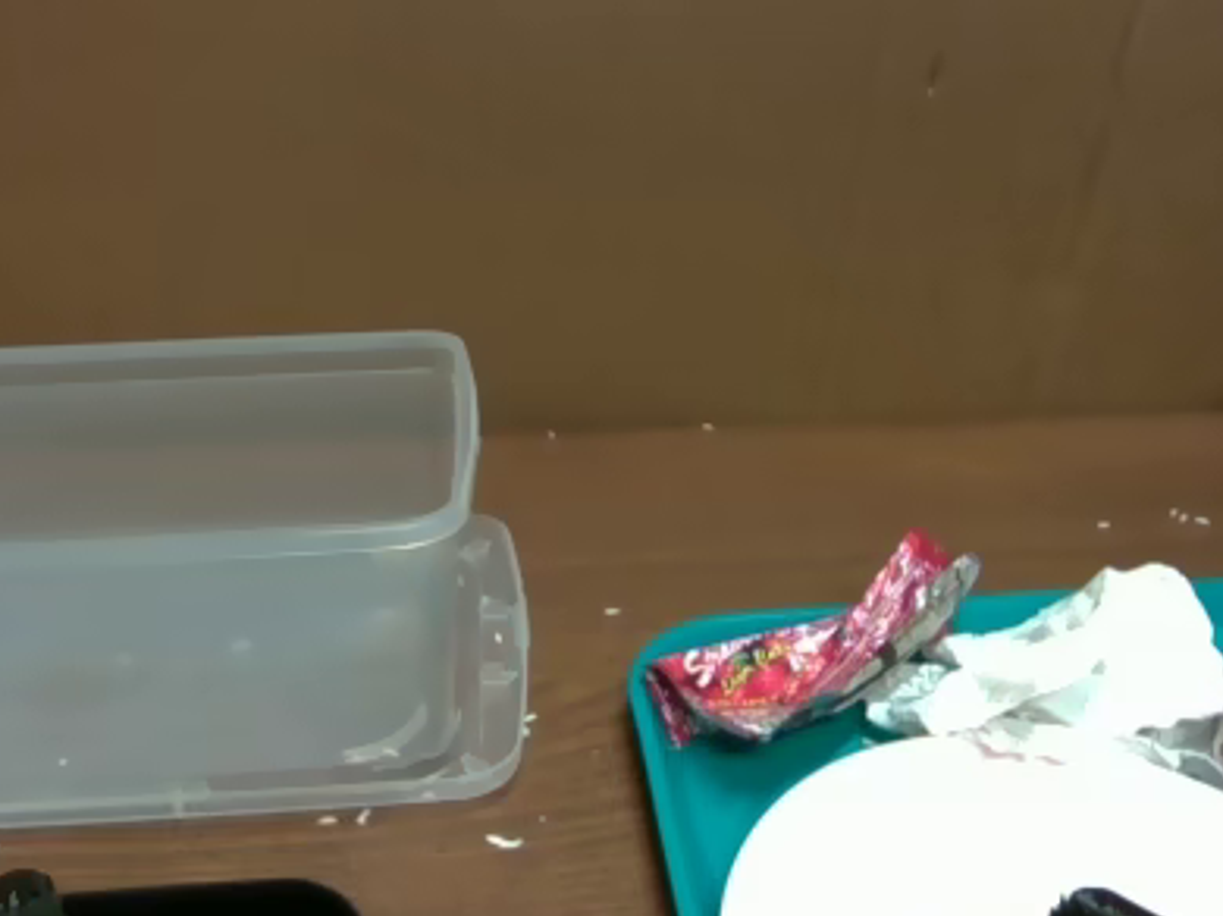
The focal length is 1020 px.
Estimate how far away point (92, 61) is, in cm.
50.4
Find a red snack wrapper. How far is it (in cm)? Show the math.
Location: (751, 688)
Edges: (668, 726), (976, 570)
Apparent span = √((976 - 668)² + (726 - 570)²) = 345 px
Real span ≈ 13.3 cm
Depth = focal length × real span / apparent span = 1020 × 13.3 / 345 = 39.3 cm
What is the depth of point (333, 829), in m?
0.335
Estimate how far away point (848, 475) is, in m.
0.560
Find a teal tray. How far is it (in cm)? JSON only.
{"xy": [716, 779], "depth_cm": 34.9}
